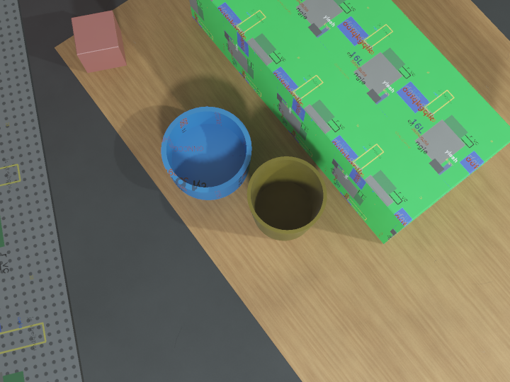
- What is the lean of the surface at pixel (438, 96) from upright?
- Approx. 90°
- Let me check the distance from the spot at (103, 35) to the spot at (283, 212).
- Approx. 20.0 centimetres
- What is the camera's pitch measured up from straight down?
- Approx. 15°
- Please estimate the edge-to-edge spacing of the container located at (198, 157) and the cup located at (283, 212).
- Approx. 1.1 centimetres
